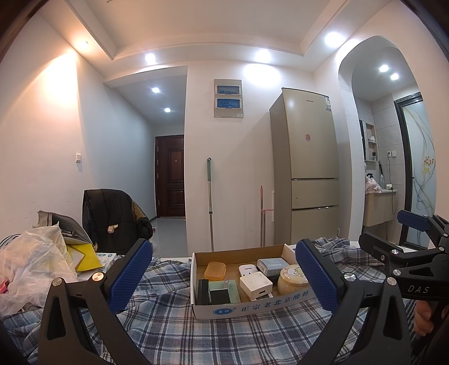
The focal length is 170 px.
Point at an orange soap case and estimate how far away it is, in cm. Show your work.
Position in the image: (214, 269)
Edges: (204, 271), (226, 271)
Apparent size = 226 - 204 = 22 px
Actual size ≈ 4.7 cm
Depth = focal length · actual size / apparent size = 170 · 4.7 / 22 = 36.3 cm
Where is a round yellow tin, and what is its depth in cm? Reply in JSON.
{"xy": [291, 282], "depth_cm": 25.3}
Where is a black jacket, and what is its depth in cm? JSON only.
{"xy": [112, 221], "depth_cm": 121.1}
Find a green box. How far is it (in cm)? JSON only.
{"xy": [234, 294], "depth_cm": 28.2}
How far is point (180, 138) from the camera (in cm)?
429.6
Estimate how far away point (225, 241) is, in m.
1.79
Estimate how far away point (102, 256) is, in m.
0.38
